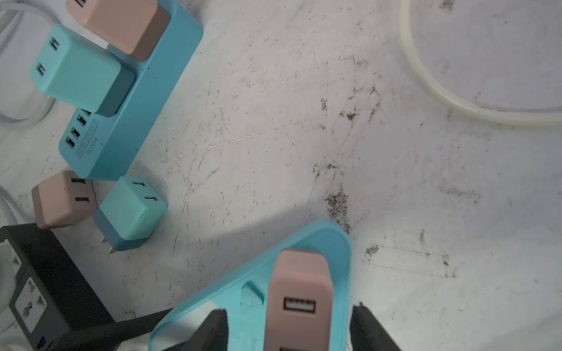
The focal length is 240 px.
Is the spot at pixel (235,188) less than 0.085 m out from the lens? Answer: nope
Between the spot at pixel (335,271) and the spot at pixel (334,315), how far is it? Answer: 0.023 m
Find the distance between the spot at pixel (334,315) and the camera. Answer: 0.133 m
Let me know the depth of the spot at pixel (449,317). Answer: 0.142 m
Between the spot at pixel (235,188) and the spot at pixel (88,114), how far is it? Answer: 0.143 m
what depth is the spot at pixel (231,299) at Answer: 0.143 m
